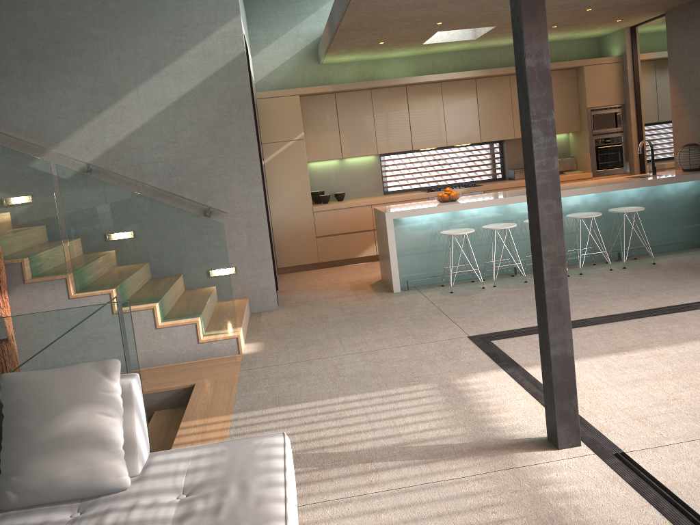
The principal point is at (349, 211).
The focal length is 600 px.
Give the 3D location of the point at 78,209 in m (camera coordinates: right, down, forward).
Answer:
(-2.22, -0.02, 4.95)

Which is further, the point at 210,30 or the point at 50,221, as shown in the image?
the point at 210,30

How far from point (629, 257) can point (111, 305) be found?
6112 millimetres

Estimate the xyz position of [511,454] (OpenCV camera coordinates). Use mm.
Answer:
(804, 1209, 3004)

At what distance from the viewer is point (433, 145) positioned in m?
8.92

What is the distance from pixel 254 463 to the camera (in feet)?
7.89

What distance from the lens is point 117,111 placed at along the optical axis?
619 cm

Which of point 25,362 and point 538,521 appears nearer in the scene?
point 538,521

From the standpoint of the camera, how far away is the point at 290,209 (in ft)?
28.0

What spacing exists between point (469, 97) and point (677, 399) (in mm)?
6149

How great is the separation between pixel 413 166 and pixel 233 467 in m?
7.43

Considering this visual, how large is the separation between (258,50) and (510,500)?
753cm

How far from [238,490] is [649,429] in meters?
2.18

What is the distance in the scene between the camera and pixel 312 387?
13.8 feet

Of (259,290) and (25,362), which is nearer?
(25,362)

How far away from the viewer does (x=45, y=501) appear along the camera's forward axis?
7.42ft

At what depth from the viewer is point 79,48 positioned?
20.0 feet

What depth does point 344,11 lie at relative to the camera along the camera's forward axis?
5850 mm

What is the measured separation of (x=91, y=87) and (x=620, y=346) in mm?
5405

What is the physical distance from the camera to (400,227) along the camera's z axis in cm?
681

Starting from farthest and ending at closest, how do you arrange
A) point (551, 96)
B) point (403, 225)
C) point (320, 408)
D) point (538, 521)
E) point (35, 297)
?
point (403, 225) → point (35, 297) → point (320, 408) → point (551, 96) → point (538, 521)

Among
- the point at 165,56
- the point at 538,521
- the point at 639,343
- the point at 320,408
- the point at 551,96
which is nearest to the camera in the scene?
the point at 538,521

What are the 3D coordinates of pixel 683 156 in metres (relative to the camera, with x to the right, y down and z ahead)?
(4.06, -0.67, 7.34)
